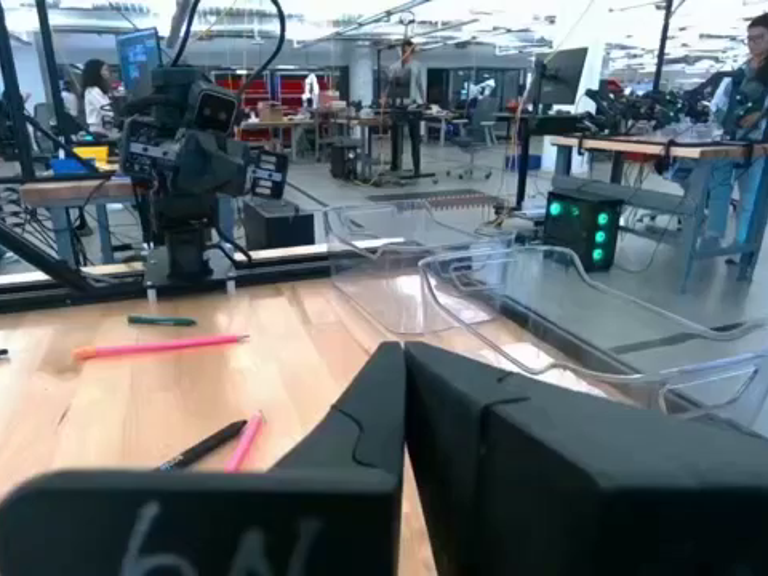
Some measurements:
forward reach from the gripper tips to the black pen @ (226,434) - 250 mm
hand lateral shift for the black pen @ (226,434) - 114 mm left
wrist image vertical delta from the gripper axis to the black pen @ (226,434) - 205 mm down
